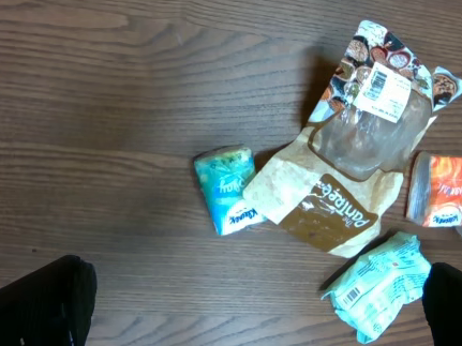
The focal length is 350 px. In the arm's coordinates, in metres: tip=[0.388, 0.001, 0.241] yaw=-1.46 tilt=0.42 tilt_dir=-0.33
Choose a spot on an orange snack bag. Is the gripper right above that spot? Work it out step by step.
Orange snack bag: at (440, 183)
Spot straight below the gripper: (208, 173)
Error right in the image ~ 0.231 m
Error up in the image ~ -0.013 m
Image right, in the arm's axes = (cos(yaw), sin(yaw)) = (cos(-1.46), sin(-1.46)) = (0.111, -0.994)
Image up, in the arm's axes = (-sin(yaw), cos(yaw)) = (0.994, 0.111)
Move = error right * image right + error up * image up = 0.231 * (0.111, -0.994) + (-0.013) * (0.994, 0.111) = (0.013, -0.231) m
New position = tip + move = (0.388, 0.001) + (0.013, -0.231) = (0.401, -0.230) m
Distance to move = sqrt(0.013**2 + (-0.231)**2) = 0.231 m
Lined up (within 0.02 m)? 0.231 >= 0.02, so no
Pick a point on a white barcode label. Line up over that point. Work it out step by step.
White barcode label: at (382, 98)
Spot straight below the gripper: (208, 173)
Error right in the image ~ 0.144 m
Error up in the image ~ 0.068 m
Image right, in the arm's axes = (cos(yaw), sin(yaw)) = (cos(-1.46), sin(-1.46)) = (0.111, -0.994)
Image up, in the arm's axes = (-sin(yaw), cos(yaw)) = (0.994, 0.111)
Move = error right * image right + error up * image up = 0.144 * (0.111, -0.994) + 0.068 * (0.994, 0.111) = (0.084, -0.136) m
New position = tip + move = (0.388, 0.001) + (0.084, -0.136) = (0.472, -0.135) m
Distance to move = sqrt(0.084**2 + (-0.136)**2) = 0.160 m
Lined up already (within 0.02 m)? 0.160 >= 0.02, so no
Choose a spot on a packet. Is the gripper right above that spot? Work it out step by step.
Packet: at (379, 285)
Spot straight below the gripper: (208, 173)
Error right in the image ~ 0.177 m
Error up in the image ~ -0.120 m
Image right, in the arm's axes = (cos(yaw), sin(yaw)) = (cos(-1.46), sin(-1.46)) = (0.111, -0.994)
Image up, in the arm's axes = (-sin(yaw), cos(yaw)) = (0.994, 0.111)
Move = error right * image right + error up * image up = 0.177 * (0.111, -0.994) + (-0.120) * (0.994, 0.111) = (-0.100, -0.189) m
New position = tip + move = (0.388, 0.001) + (-0.100, -0.189) = (0.288, -0.188) m
Distance to move = sqrt((-0.100)**2 + (-0.189)**2) = 0.214 m
Lined up (within 0.02 m)? 0.214 >= 0.02, so no
